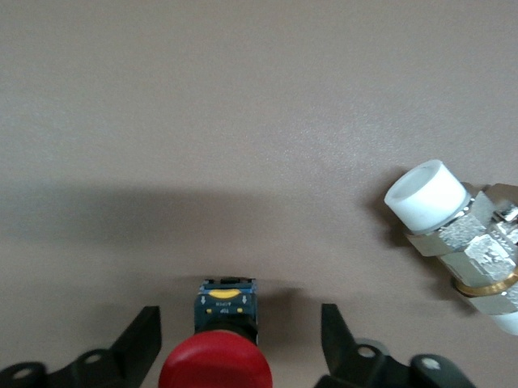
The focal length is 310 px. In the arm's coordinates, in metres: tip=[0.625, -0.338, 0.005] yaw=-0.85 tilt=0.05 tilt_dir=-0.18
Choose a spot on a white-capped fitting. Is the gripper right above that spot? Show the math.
White-capped fitting: pixel (461, 234)
Spot straight below the gripper: (242, 306)
Error right in the image ≈ 0.101 m
Error up in the image ≈ 0.044 m
Image right, in the arm's axes = (cos(yaw), sin(yaw)) = (cos(-0.85), sin(-0.85)) = (0.660, -0.751)
Image up, in the arm's axes = (-sin(yaw), cos(yaw)) = (0.751, 0.660)
Move = error right × image right + error up × image up = 0.101 × (0.660, -0.751) + 0.044 × (0.751, 0.660) = (0.100, -0.047) m
Target = tip + move = (0.625, -0.338) + (0.100, -0.047) = (0.725, -0.385) m
Distance to move = √(0.100² + (-0.047)²) = 0.110 m
Lined up (within 0.02 m)? 0.110 ≥ 0.02, so no
